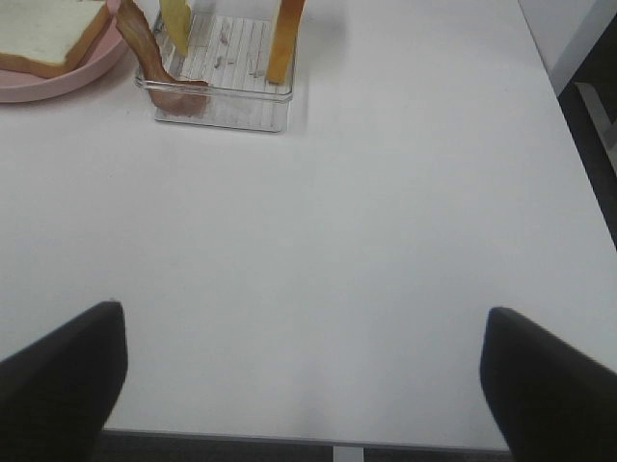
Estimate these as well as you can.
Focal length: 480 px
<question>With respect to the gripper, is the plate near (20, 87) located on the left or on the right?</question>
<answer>Left</answer>
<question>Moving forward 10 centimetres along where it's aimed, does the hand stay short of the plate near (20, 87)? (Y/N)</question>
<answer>Y</answer>
